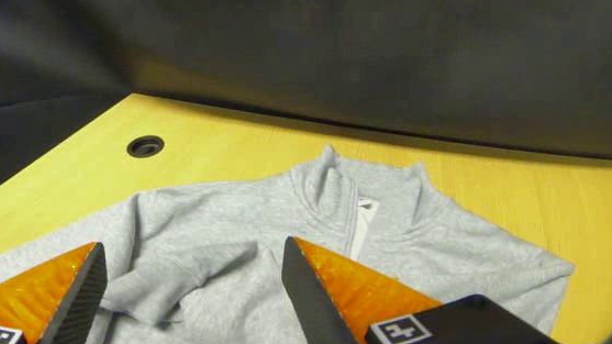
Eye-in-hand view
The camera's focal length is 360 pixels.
What is the depth value of point (x=37, y=245)?
A: 29 cm
B: 18 cm
-> A
Relative to the camera, is point (x=23, y=40) farther off than point (x=474, y=232)?
A: No
B: Yes
-> B
Please tell me the depth of point (x=310, y=142) as seen from the camera.
A: 25 cm
B: 96 cm
C: 49 cm
-> C
How much distance separates the camera from point (x=486, y=144)?
A: 46 cm
B: 93 cm
C: 189 cm
D: 386 cm
-> A
From the camera, how far is point (x=223, y=210)?
A: 278 cm
B: 38 cm
C: 143 cm
D: 74 cm
-> B
What's the distance between point (x=474, y=232) and point (x=37, y=245)?
A: 72 cm
B: 113 cm
C: 178 cm
D: 45 cm
-> D
What's the depth to point (x=455, y=225)?
A: 34 cm
B: 16 cm
-> A
Can you estimate how far point (x=486, y=144) is from point (x=455, y=225)?
A: 38 cm
B: 18 cm
C: 9 cm
-> B
